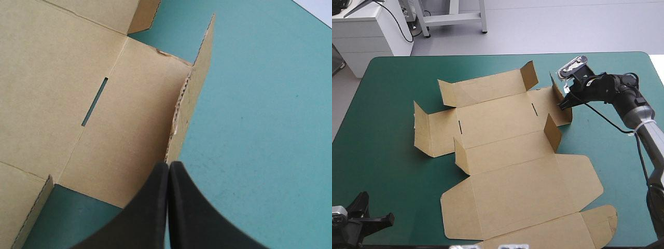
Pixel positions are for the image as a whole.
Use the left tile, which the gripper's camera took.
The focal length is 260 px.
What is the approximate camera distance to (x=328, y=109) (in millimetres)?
343

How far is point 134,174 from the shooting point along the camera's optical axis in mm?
266

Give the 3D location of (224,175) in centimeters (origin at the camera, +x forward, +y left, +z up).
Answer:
(28.6, -6.5, -7.1)

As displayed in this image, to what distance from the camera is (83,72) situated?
0.290 metres

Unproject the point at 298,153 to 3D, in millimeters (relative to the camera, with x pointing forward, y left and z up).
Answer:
(314, -161, -50)

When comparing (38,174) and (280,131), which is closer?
(38,174)

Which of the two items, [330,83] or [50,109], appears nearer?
[50,109]

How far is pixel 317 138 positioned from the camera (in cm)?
32.6

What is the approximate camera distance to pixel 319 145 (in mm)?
323

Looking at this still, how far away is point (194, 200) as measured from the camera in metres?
0.085

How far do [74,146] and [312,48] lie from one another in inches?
13.64

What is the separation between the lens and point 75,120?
0.889 ft

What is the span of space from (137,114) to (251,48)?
0.184m

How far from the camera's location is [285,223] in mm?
283

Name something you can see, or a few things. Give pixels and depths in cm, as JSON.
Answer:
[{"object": "slotted panel", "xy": [119, 119], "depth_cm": 28.1}]

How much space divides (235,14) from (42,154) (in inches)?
11.99

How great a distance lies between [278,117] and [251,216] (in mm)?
125
